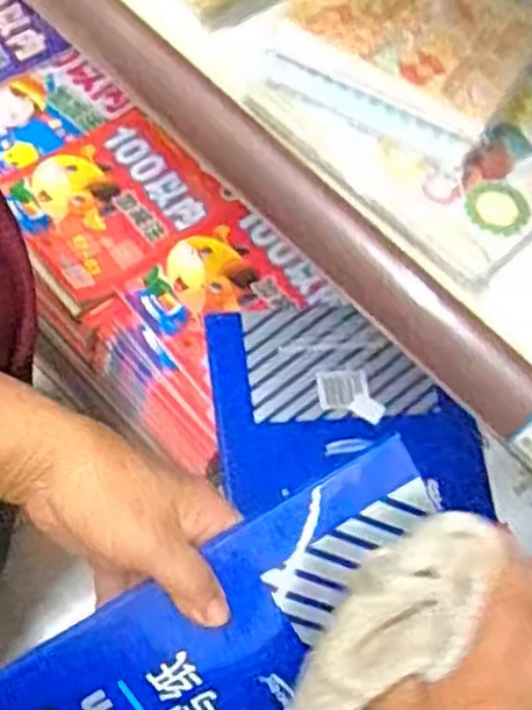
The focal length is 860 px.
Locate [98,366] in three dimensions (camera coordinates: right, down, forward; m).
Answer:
(-0.135, 0.010, 0.679)

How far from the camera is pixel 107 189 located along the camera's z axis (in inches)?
28.43

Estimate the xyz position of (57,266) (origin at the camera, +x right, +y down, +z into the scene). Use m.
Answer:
(-0.162, -0.067, 0.660)

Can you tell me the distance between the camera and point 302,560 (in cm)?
41.1

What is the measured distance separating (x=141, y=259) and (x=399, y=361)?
0.214 metres

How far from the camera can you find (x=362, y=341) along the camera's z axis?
2.214 feet

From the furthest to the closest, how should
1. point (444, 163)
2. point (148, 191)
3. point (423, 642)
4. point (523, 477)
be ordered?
point (148, 191)
point (523, 477)
point (444, 163)
point (423, 642)

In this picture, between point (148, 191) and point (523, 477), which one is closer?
point (523, 477)

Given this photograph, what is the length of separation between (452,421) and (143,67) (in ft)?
1.075

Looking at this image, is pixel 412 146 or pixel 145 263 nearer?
pixel 412 146

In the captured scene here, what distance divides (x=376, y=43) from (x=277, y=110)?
0.186 ft

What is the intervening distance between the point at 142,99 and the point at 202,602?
310 millimetres

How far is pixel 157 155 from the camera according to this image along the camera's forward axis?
74.9 centimetres

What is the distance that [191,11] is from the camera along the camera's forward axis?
486 millimetres

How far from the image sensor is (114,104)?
78.3cm

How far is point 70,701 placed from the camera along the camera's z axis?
39.5cm

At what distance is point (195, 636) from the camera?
406mm

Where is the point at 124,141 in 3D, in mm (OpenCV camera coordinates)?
(-123, -179, 746)

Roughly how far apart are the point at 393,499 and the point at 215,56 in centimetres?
25.3

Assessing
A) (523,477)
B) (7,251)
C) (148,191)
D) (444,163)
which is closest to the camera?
(444,163)

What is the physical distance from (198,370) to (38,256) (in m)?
0.152

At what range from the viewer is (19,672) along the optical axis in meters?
0.387
